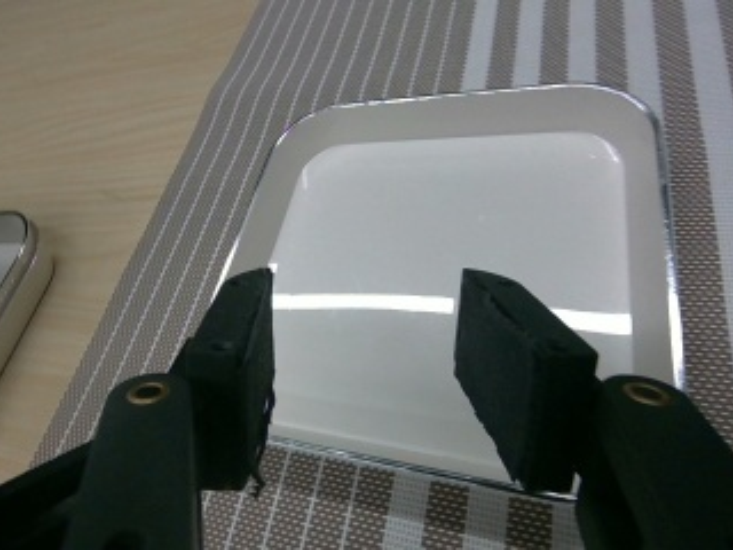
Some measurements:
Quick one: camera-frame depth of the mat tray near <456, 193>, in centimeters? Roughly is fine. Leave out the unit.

21

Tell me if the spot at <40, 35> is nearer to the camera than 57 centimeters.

yes

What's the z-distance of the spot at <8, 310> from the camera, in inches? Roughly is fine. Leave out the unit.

9

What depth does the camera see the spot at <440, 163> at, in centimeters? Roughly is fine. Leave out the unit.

22

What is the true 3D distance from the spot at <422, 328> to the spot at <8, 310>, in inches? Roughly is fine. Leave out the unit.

8

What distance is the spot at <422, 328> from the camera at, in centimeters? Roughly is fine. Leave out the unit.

18

